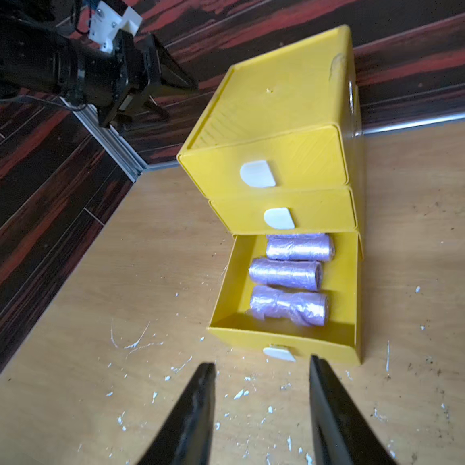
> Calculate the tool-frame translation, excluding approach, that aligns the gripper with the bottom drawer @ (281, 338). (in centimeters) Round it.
3 centimetres right, then 16 centimetres down
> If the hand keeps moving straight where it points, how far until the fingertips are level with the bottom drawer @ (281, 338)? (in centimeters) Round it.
16 centimetres
